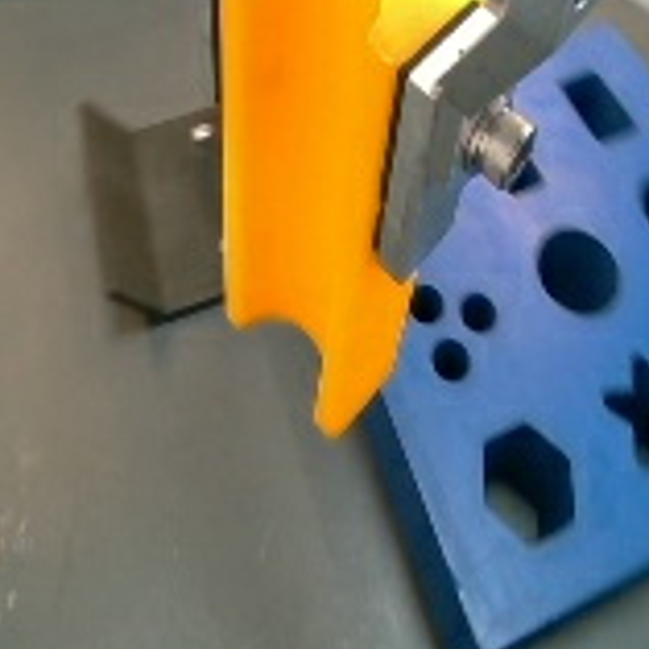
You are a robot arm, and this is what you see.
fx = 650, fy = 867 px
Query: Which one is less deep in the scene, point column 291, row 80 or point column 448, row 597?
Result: point column 291, row 80
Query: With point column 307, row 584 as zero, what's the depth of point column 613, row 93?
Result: ~7.8 centimetres
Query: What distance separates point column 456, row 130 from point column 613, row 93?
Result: ~34.8 centimetres
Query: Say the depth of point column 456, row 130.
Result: ~10.3 centimetres
